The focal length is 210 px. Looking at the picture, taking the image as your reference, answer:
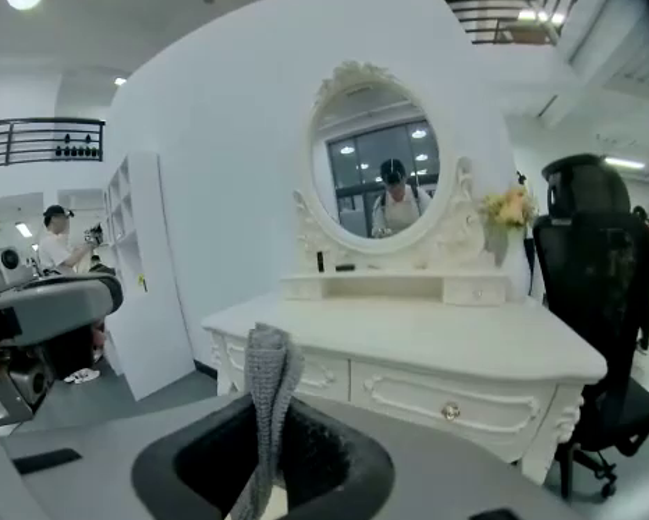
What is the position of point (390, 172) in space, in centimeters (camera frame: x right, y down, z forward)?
(23.9, -30.8, 73.9)

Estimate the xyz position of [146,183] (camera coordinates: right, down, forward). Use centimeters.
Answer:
(-128.4, -63.3, 119.2)

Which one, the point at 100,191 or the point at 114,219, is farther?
the point at 100,191

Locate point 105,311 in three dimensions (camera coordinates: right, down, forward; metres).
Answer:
(-0.133, 0.029, 0.082)

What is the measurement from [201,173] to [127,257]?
1.213 meters

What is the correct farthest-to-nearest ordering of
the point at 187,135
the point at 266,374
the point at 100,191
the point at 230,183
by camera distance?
the point at 100,191 → the point at 187,135 → the point at 230,183 → the point at 266,374

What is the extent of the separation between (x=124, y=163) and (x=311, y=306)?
178.3 centimetres

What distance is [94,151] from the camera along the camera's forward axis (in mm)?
1870

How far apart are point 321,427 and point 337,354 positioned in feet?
1.188

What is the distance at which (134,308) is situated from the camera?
41.43 inches

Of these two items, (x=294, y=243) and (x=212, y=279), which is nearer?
(x=294, y=243)

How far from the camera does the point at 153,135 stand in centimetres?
127.2

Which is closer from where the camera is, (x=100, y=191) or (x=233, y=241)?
(x=233, y=241)

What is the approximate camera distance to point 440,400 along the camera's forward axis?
1.049ft

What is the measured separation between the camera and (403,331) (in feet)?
1.438

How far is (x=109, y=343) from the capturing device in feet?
3.762

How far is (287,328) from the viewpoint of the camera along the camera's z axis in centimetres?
49.8

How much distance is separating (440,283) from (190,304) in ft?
4.999

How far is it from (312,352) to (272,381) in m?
0.366

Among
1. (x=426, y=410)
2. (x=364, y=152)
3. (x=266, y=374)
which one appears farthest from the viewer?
(x=364, y=152)

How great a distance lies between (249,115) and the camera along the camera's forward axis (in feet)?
2.937

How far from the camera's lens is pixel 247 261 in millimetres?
1012

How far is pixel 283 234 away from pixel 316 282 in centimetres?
29.9
